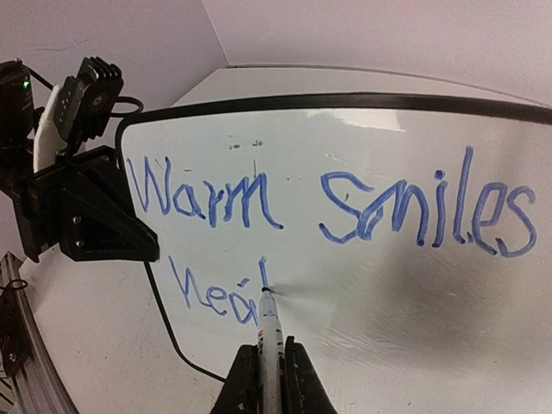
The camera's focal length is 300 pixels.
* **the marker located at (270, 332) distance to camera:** 0.102 m.
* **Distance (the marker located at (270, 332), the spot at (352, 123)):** 0.081 m.
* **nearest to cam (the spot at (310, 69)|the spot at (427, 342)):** The spot at (427, 342).
